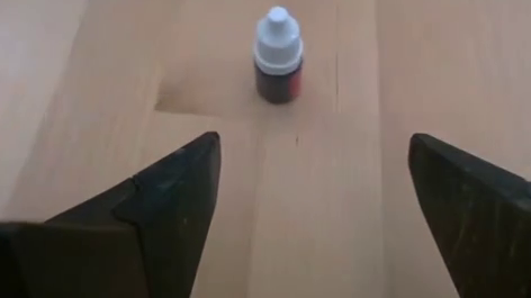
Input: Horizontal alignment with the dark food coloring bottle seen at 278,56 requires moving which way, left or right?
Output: left
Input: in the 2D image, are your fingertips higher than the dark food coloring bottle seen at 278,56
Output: no
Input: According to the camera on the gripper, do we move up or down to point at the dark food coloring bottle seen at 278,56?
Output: up
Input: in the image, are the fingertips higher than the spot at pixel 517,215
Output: yes
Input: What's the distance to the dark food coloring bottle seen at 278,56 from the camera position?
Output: 4.8 inches
